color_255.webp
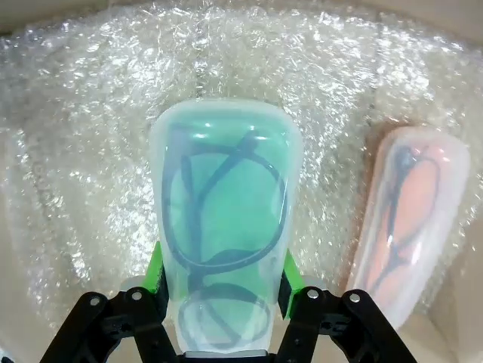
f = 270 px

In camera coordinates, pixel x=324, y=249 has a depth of 18 cm.
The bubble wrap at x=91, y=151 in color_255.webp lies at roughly 15 cm from the camera.
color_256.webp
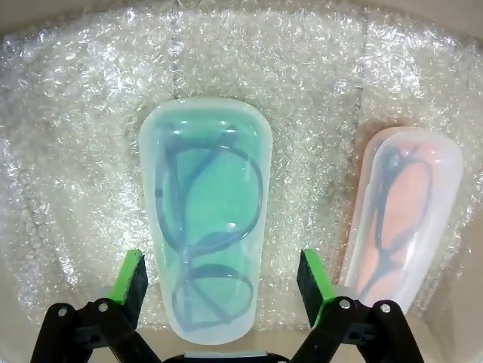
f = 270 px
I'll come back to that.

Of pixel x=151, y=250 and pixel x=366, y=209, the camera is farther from pixel x=151, y=250.
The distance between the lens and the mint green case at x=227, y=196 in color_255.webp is 10 cm.
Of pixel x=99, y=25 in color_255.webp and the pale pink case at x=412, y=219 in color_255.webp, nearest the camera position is pixel x=99, y=25 in color_255.webp.
